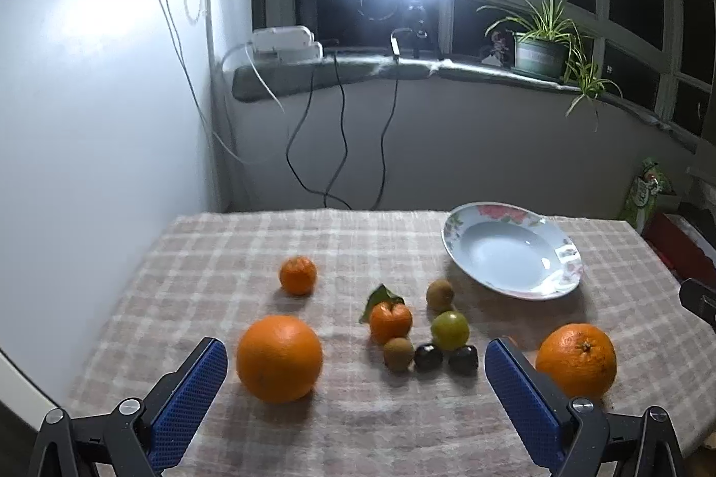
**Question:** Where is the flowered plate at 512,251 relative to the small mandarin in the image, left or right?
**Answer:** Right

**Question:** To get to the small mandarin in this view, which way must the green fruit at 450,329 slide, left or right?
**Answer:** Left

**Question:** I need the image direction: is the green fruit at 450,329 up or down from the flowered plate at 512,251 in this shot?
**Answer:** Down

**Question:** Is the small mandarin too wide to be grasped by fingers that can open only to 7 cm?
**Answer:** No

